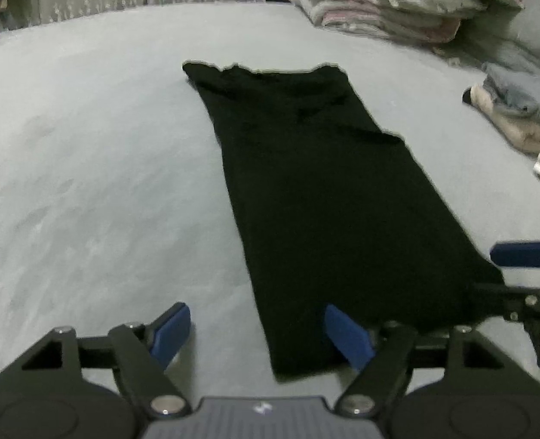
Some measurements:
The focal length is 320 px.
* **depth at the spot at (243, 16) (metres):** 0.86
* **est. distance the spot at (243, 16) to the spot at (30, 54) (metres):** 0.64
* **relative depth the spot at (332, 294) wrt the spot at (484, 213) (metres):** -0.09
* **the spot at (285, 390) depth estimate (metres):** 0.14
